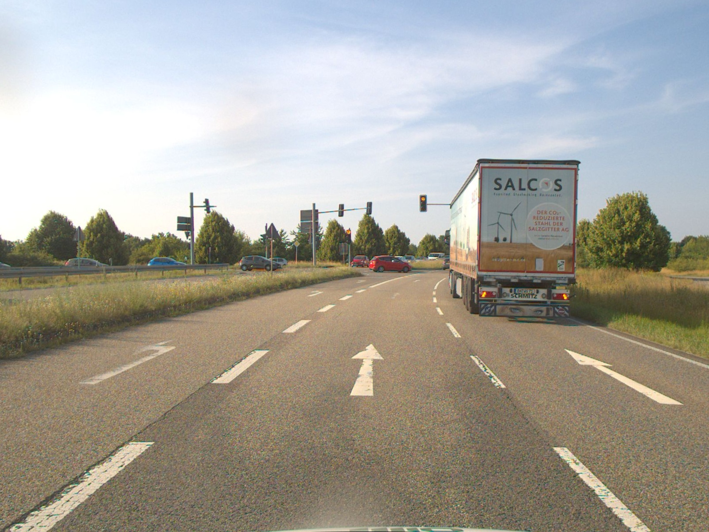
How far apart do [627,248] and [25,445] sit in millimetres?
58292

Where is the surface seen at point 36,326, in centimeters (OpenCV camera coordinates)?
(-536, 98, 1216)

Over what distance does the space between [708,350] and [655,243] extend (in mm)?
51096

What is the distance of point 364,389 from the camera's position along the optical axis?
8538 millimetres

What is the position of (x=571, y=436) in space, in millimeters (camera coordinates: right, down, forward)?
(1936, 1446, 6360)

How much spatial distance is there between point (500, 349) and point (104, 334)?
7.59 meters

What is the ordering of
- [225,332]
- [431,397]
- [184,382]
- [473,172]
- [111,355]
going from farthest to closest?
[473,172] > [225,332] > [111,355] > [184,382] > [431,397]

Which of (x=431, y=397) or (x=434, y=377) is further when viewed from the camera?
(x=434, y=377)

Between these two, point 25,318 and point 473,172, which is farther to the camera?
point 473,172

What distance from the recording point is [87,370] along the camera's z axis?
9.65 metres

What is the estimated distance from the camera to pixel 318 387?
8758 mm

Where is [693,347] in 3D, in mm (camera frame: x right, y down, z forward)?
(6140, 1410, 12850)

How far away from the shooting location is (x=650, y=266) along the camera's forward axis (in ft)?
196

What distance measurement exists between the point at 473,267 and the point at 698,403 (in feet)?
37.6

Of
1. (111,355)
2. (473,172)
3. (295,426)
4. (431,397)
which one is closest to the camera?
(295,426)

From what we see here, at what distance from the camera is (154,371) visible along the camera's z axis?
9.70 m

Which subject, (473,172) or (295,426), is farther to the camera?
(473,172)

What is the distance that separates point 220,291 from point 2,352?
14.4 m

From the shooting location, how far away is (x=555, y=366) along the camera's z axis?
1070 centimetres

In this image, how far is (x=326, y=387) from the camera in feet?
28.6

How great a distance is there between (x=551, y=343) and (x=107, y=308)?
30.7 ft

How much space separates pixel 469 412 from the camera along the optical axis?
24.0 feet

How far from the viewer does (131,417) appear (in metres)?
6.99
